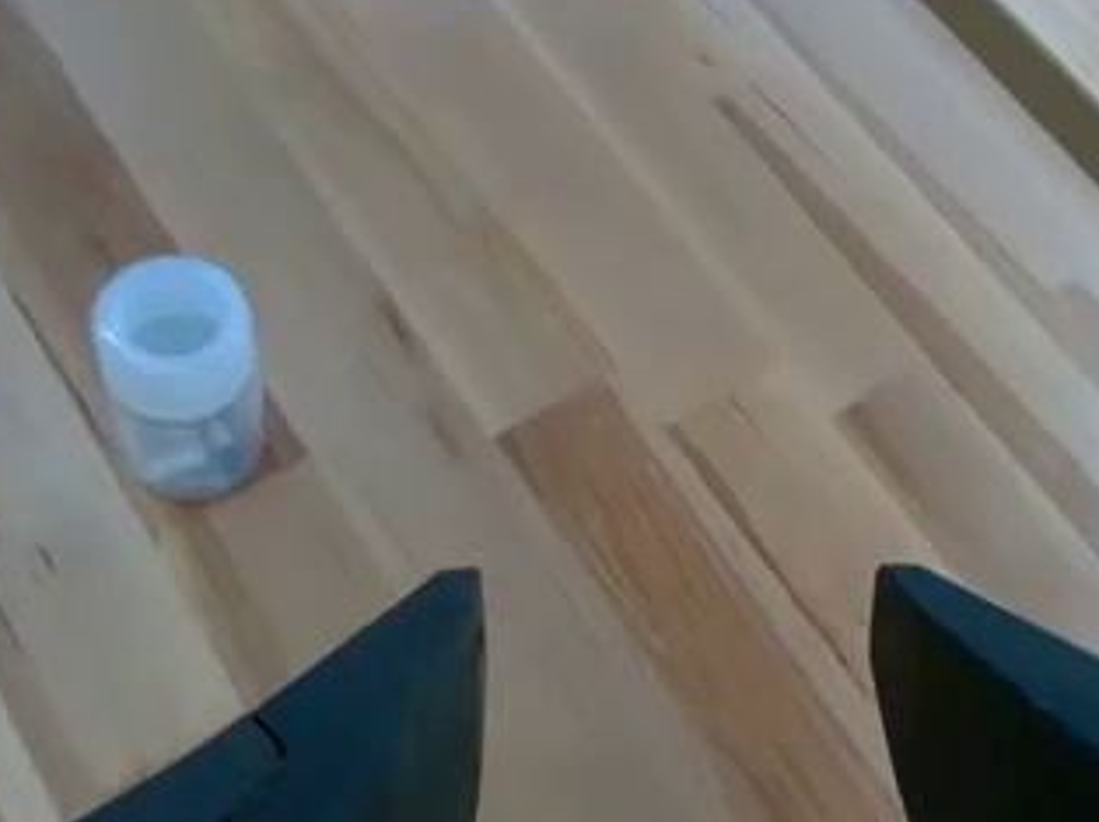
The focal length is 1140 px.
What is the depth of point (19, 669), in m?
0.25
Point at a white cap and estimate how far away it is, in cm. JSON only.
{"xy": [173, 323], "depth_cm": 23.8}
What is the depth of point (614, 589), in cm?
29.4
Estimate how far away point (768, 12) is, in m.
0.41
